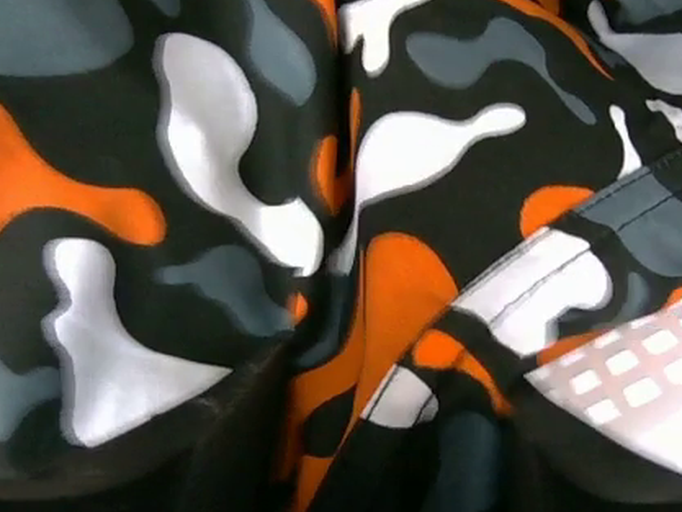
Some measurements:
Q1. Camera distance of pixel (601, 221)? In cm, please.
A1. ~12.3 centimetres

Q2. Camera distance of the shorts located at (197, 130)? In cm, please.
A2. ~13.3 centimetres

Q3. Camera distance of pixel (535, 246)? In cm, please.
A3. ~12.1 centimetres

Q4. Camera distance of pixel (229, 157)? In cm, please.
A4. ~13.7 centimetres

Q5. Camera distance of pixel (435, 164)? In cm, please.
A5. ~12.8 centimetres

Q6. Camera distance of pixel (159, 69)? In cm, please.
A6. ~13.0 centimetres

